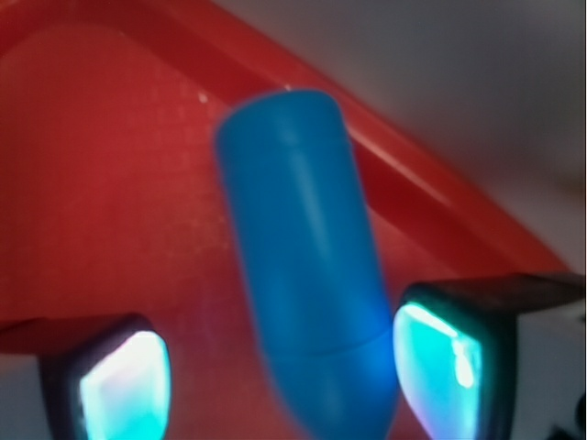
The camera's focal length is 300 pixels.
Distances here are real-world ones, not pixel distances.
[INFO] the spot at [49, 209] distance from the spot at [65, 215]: 6 millimeters.
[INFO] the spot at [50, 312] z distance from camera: 96 millimeters.
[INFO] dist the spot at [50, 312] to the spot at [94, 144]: 59 millimeters.
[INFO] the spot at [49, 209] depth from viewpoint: 99 millimeters.
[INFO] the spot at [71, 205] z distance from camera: 99 millimeters.
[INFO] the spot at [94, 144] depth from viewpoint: 101 millimeters.
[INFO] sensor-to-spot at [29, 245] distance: 97 millimeters.
